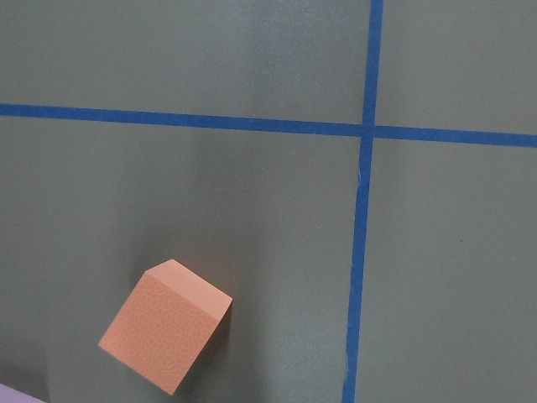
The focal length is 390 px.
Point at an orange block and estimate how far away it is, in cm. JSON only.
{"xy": [164, 335], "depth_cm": 25.1}
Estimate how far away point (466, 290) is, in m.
0.315
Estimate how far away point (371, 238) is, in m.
0.317
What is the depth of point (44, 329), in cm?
32.8
